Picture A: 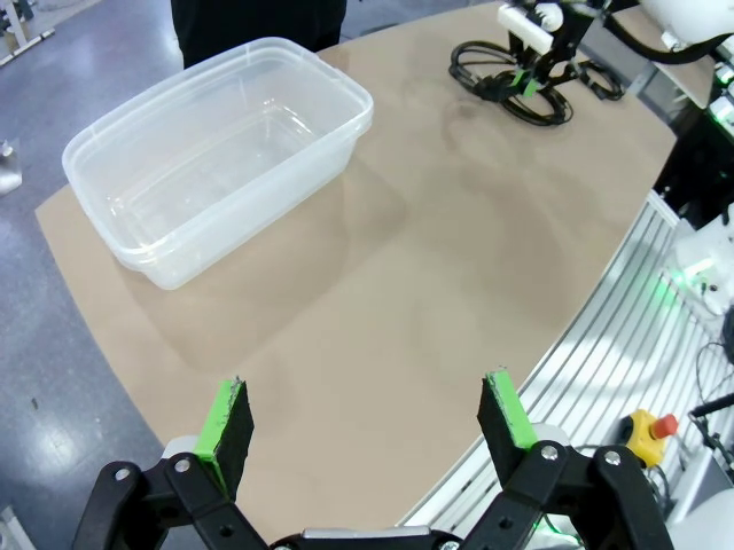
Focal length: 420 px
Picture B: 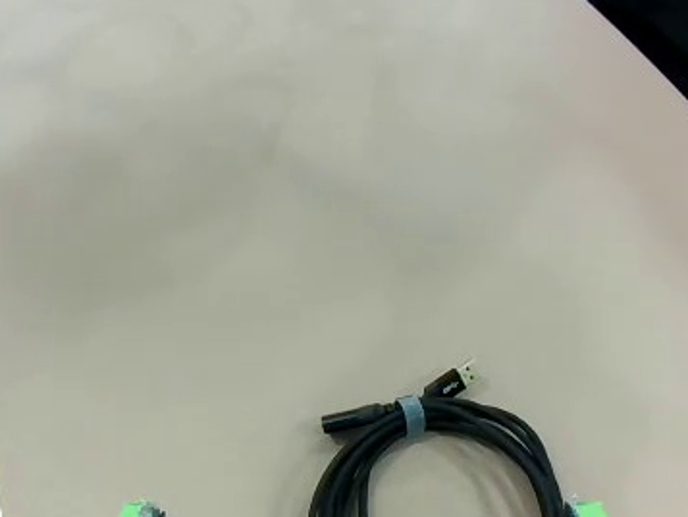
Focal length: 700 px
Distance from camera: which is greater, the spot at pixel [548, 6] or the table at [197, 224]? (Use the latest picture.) the spot at pixel [548, 6]
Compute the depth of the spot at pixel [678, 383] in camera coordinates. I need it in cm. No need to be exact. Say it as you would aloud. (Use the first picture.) sixty-seven centimetres
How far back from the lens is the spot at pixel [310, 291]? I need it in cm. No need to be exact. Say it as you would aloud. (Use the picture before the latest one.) forty-six centimetres
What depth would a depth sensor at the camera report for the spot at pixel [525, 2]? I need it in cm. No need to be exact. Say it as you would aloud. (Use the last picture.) sixty-five centimetres
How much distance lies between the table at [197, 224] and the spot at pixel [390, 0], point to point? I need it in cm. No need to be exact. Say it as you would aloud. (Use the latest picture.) thirty-two centimetres
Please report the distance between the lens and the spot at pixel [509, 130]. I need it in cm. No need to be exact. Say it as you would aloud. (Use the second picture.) fifty-four centimetres
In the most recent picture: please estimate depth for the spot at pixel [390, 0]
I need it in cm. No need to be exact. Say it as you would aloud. sixty-six centimetres
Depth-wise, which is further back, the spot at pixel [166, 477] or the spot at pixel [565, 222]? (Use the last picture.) the spot at pixel [565, 222]
